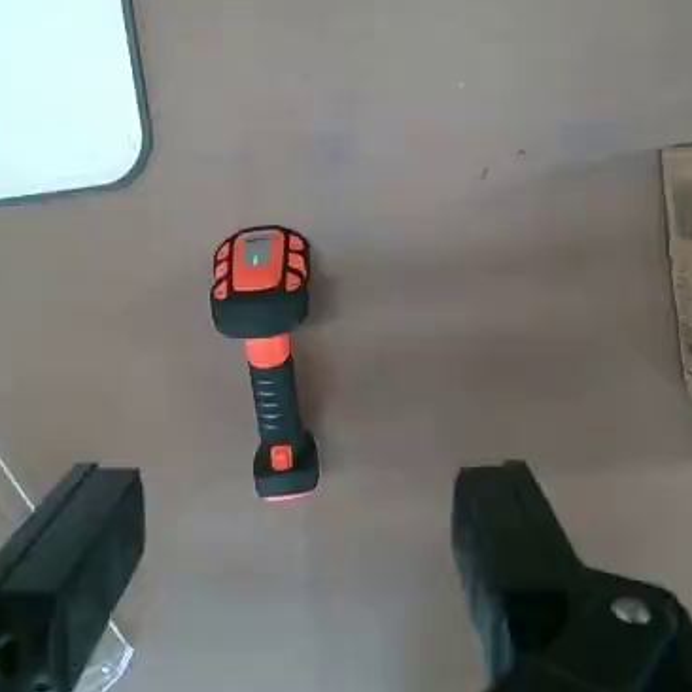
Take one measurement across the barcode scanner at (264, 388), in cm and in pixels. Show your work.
Physical size: about 20.5 cm
Edges: (257, 228), (269, 500)
Size in pixels = sqrt((269 - 257)^2 + (500 - 228)^2) = 272 px
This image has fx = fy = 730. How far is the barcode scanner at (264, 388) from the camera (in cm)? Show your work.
Distance from the camera = focal length * physical size / size in pixels = 730 * 20.5 / 272 = 55.0 cm
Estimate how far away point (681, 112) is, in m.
0.562
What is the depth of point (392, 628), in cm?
62.4
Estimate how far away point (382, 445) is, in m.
0.602
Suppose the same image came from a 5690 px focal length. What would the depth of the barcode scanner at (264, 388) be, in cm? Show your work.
Distance from the camera = focal length * physical size / size in pixels = 5690 * 20.5 / 272 = 428.8 cm
